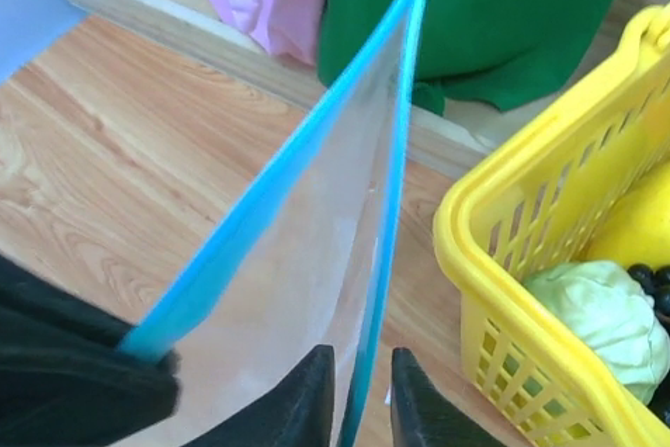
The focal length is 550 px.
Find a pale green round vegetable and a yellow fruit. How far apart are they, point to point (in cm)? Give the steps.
Pale green round vegetable: pixel (593, 297), depth ≈ 29.5 cm
Yellow fruit: pixel (659, 227), depth ≈ 36.4 cm
Gap in the image plane ≈ 8.5 cm
Depth gap = 36.4 - 29.5 = 6.9 cm
Straight-line distance = √(gap in the image plane² + depth gap²) = √(8.5² + 6.9²) = 10.9 cm
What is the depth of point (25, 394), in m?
0.100
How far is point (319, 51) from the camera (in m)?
0.388
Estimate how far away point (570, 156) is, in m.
0.243
